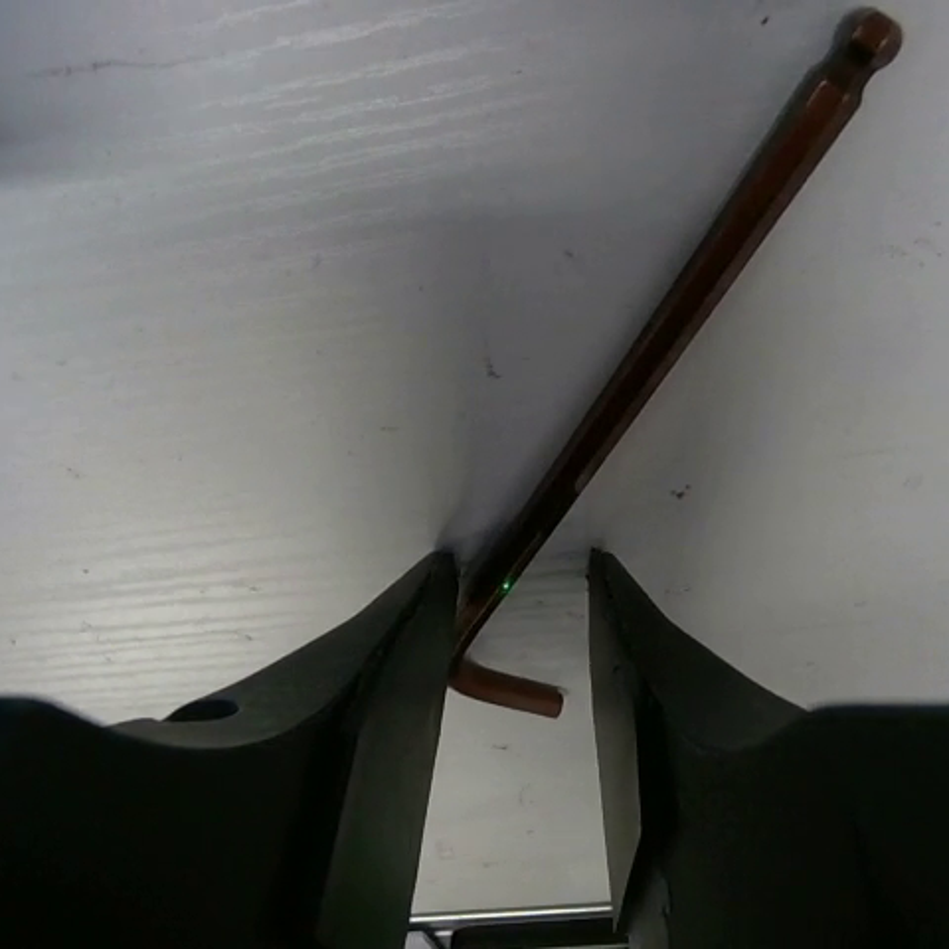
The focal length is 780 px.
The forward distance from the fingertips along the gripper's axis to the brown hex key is 0.010 m.
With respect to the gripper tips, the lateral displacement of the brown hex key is 0.041 m to the right.
